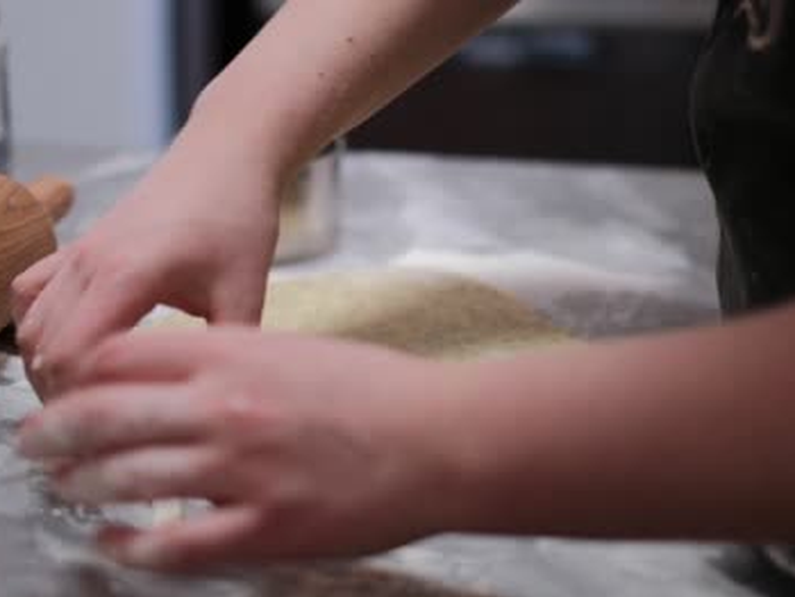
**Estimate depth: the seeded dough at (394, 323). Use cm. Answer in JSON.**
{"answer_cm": 83.8}

